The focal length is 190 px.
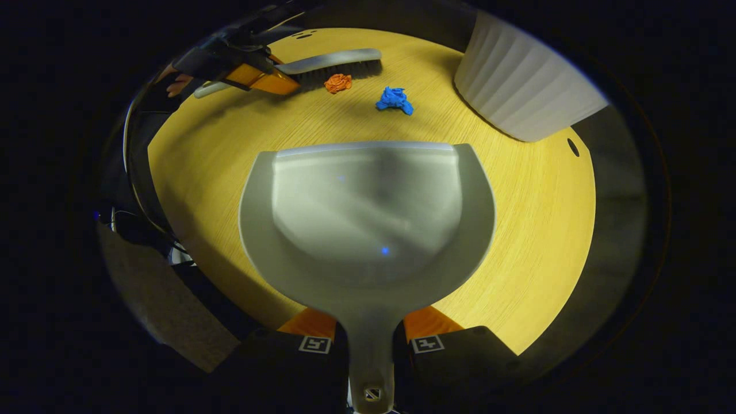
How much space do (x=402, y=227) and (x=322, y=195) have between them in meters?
0.080

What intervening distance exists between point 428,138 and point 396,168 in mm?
73

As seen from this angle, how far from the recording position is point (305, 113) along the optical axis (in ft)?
0.662

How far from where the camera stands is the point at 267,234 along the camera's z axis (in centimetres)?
14.1

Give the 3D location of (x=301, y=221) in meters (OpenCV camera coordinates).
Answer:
(-0.062, 0.011, 0.162)

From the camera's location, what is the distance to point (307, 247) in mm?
156

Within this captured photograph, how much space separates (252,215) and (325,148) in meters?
0.096

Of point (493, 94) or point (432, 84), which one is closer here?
point (493, 94)

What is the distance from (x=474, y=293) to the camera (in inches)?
6.55

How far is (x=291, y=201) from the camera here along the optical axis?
0.164 metres

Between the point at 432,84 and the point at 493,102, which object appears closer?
the point at 493,102

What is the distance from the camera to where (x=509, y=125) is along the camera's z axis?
163 millimetres

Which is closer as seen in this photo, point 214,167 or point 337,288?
point 337,288

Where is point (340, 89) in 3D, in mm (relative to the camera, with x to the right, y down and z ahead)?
(-41, -195, 203)

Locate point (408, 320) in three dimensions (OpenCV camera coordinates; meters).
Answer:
(0.023, 0.073, 0.089)

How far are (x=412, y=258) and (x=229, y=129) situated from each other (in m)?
0.333

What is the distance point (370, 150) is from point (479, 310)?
241 millimetres

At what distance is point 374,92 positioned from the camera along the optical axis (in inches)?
8.08

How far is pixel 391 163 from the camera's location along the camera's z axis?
16.6 centimetres

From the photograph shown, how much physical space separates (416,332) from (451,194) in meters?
0.137

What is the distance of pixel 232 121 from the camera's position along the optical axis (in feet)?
0.677
